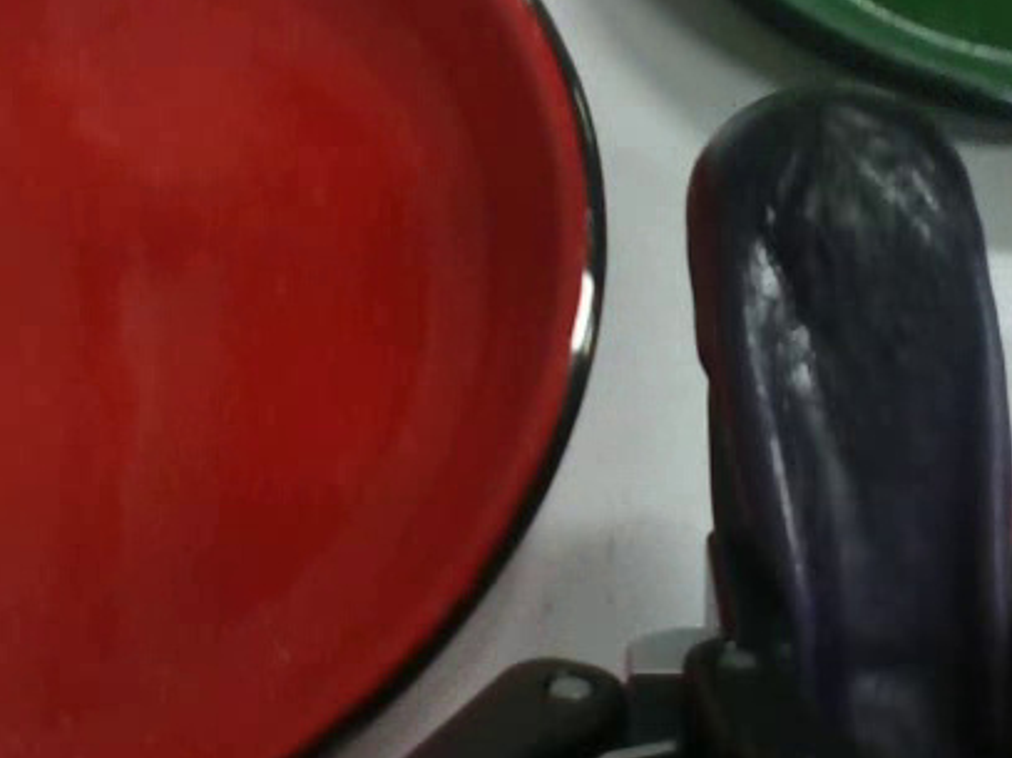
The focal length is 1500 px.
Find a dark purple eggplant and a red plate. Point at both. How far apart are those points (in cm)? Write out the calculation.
Dark purple eggplant: at (851, 351), depth ~ 16.0 cm
Red plate: at (210, 177), depth ~ 32.2 cm
Gap across the image ~ 11.8 cm
Depth gap = 32.2 - 16.0 = 16.2 cm
Straight-line distance = sqrt(gap across the image**2 + depth gap**2) = sqrt(11.8**2 + 16.2**2) = 20.0 cm
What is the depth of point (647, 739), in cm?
13.8
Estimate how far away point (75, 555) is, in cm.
28.8
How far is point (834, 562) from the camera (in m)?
0.154
